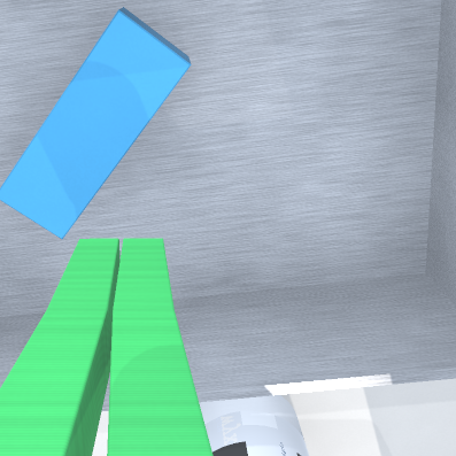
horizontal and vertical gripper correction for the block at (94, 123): 1 cm to the left / 2 cm up
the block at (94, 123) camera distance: 16 cm
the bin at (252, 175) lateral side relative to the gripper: Right
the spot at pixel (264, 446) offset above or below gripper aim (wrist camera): 10 cm down
